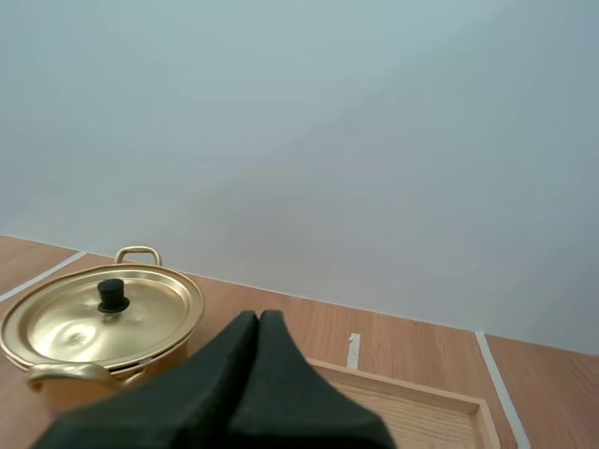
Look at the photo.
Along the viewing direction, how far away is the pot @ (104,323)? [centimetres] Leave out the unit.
32
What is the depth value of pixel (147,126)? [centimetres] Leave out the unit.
49
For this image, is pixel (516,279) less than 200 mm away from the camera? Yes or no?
No
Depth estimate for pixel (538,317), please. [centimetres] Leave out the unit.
46
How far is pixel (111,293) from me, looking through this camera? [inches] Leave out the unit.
13
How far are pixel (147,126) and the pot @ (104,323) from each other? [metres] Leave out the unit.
0.28
